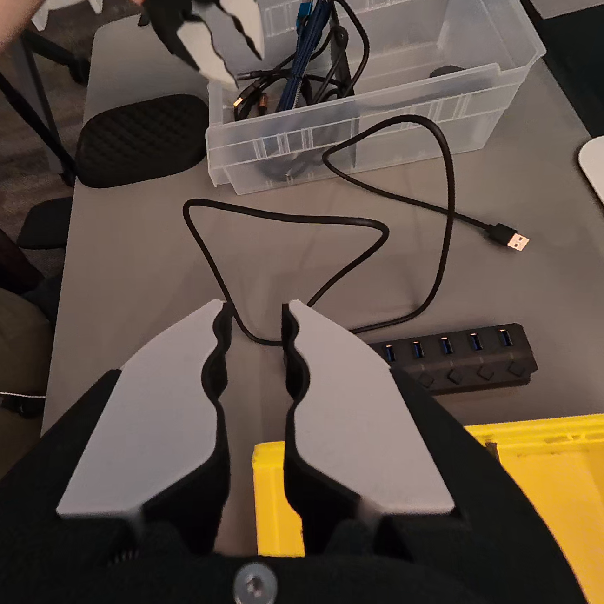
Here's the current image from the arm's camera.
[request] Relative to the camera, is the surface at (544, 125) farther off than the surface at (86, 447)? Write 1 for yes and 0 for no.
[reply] 1
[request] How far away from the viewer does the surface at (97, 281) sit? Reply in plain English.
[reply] About 40.3 cm from the camera.
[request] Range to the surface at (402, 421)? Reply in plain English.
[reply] That's 8.2 cm.
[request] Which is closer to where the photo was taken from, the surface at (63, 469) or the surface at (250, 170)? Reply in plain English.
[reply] The surface at (63, 469), I think.
